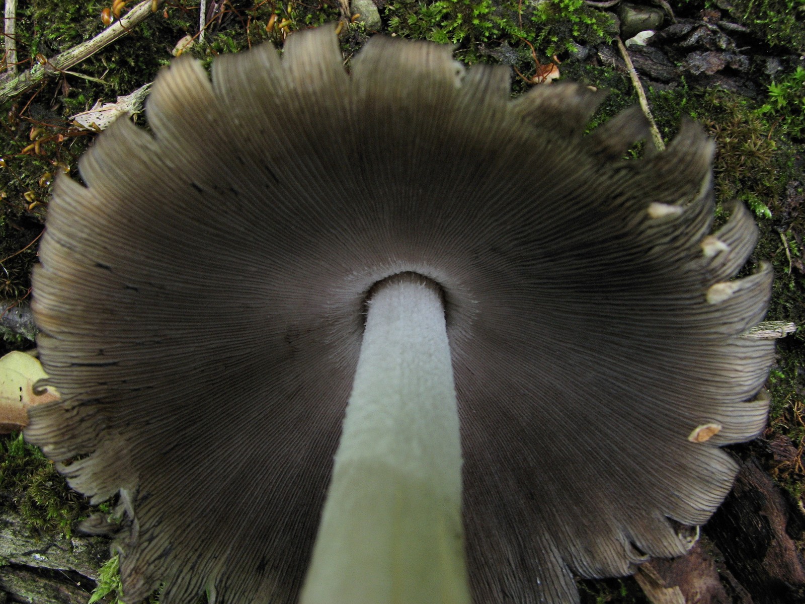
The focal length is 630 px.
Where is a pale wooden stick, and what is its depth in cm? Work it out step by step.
Location: (641, 96)
Edges: (618, 36), (662, 150)
Size in the image = √((662 - 618)² + (150 - 36)²) = 122 px
Real size ≈ 1.8 cm
Distance = focal length · real size / size in the image = 630 · 1.8 / 122 = 9.3 cm
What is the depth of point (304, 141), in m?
0.06
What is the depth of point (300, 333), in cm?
8.9
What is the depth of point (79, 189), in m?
0.07
